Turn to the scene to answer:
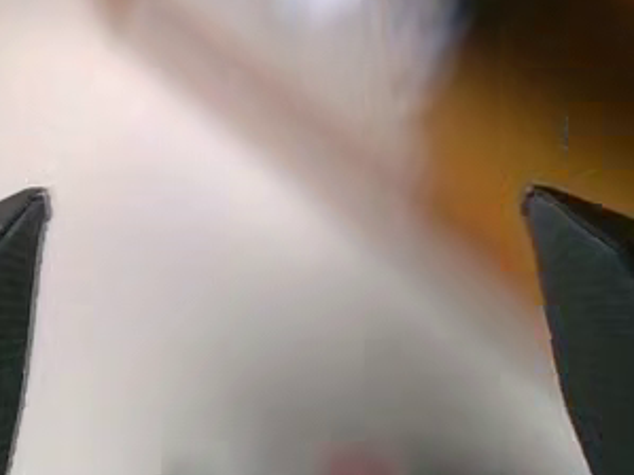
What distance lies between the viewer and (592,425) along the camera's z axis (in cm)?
9.4

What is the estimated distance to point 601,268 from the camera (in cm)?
9.4

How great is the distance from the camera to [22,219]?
95 mm

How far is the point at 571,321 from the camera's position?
0.101m

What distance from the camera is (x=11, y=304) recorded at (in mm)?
89

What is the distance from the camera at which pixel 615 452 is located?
0.291ft
